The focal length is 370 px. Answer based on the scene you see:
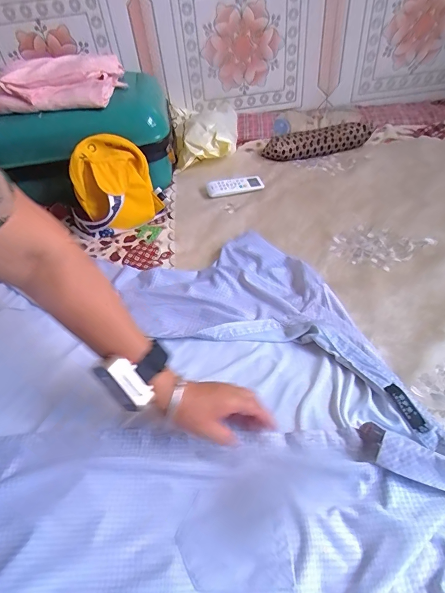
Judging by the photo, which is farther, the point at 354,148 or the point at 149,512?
the point at 354,148

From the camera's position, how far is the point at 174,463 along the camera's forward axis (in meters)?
0.437

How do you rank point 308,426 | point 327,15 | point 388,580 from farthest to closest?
point 327,15 → point 308,426 → point 388,580

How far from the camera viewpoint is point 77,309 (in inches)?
14.71

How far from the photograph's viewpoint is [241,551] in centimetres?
36.5

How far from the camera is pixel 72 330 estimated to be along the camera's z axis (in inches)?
15.11

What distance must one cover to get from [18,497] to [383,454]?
0.417 metres

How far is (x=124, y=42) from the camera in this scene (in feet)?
3.069

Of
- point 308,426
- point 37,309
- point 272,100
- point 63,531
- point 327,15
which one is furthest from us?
point 272,100

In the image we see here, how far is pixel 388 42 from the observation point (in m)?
0.985

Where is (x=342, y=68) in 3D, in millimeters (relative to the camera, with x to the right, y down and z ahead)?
(343, -648, 1047)

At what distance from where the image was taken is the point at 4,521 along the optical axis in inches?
16.13

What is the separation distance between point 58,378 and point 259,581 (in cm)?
35.9

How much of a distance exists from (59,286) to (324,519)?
365 mm

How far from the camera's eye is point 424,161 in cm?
90.9

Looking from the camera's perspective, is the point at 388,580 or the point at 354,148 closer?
the point at 388,580

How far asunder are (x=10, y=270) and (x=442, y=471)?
48.4 cm

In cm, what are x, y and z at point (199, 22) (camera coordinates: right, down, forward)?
(-5.8, -68.6, 92.2)

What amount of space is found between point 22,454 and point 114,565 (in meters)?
0.179

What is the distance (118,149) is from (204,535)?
2.164 feet

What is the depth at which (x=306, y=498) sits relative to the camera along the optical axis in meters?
0.404

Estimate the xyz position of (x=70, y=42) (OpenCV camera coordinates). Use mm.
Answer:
(-379, -635, 918)

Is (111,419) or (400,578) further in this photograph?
(111,419)
